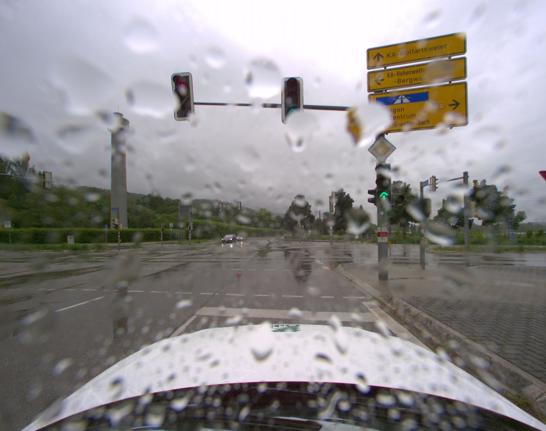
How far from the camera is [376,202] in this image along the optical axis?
785cm

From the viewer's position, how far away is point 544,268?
8.67 m

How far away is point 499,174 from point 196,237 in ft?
155

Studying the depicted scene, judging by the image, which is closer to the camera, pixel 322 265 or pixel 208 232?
pixel 322 265

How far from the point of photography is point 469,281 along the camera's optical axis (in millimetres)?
7153

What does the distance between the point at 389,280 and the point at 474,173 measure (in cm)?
390

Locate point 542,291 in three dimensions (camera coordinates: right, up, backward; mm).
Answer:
(6649, -1849, -6007)

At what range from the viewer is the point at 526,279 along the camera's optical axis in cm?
737

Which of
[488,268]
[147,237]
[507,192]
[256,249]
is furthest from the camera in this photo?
[147,237]

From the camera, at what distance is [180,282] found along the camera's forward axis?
7.65m

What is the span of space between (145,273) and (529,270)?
45.6 feet

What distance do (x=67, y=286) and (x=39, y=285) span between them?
3.29 feet

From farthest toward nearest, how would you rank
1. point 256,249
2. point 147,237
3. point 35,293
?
point 147,237
point 256,249
point 35,293

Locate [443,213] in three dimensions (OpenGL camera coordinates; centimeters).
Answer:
(3492, 36, -5102)

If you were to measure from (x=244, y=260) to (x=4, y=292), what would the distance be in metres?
8.78

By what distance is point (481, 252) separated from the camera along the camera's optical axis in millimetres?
16348

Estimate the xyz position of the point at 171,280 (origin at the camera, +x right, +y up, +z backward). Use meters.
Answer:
(-3.24, -2.07, -7.95)

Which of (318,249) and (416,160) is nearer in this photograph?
(416,160)

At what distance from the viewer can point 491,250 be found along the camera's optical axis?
1638cm

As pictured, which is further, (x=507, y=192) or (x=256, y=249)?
(x=507, y=192)

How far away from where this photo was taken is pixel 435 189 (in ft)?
74.2

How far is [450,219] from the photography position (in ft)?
162

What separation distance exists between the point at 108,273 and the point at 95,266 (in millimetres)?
3750
